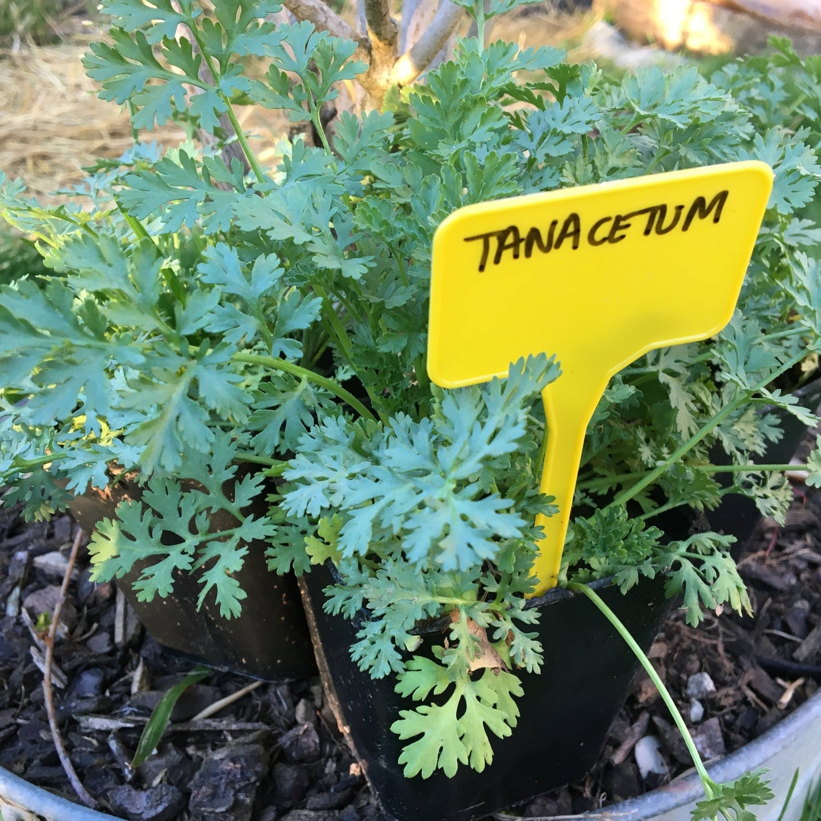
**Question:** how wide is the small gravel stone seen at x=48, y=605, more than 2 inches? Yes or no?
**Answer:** No.

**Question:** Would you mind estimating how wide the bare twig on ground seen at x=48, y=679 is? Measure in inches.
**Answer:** 0.1

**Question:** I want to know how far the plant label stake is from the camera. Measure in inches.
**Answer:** 11.8

